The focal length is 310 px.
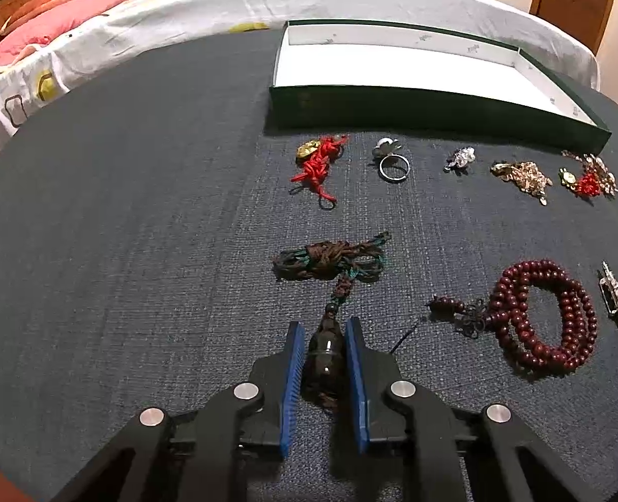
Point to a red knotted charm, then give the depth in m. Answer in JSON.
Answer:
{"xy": [319, 165], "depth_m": 0.178}

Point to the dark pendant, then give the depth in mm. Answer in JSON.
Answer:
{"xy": [324, 358], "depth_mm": 113}

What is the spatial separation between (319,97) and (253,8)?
452 mm

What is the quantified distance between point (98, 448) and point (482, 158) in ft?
0.95

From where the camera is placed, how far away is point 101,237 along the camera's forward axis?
165 mm

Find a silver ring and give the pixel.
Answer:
(393, 166)

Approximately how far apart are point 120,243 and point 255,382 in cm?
13.1

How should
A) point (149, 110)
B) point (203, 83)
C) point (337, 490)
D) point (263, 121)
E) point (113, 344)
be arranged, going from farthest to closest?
point (203, 83) → point (149, 110) → point (263, 121) → point (113, 344) → point (337, 490)

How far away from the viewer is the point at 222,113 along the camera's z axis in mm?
236

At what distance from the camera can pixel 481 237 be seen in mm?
155

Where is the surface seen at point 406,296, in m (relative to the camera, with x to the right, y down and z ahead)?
(0.044, 0.021, 0.137)

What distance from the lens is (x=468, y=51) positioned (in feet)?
1.04

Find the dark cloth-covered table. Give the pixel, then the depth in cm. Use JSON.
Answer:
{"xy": [118, 218], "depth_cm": 17.3}

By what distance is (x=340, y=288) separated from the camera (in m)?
0.14

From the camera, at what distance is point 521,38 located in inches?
16.68

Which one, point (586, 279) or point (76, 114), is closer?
point (586, 279)

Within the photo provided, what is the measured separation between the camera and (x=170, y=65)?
0.34 meters

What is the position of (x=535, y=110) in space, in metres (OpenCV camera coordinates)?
(0.177, -0.113, 0.180)

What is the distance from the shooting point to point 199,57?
0.35 m

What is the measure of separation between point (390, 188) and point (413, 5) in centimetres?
51.0

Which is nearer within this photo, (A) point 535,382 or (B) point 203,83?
(A) point 535,382
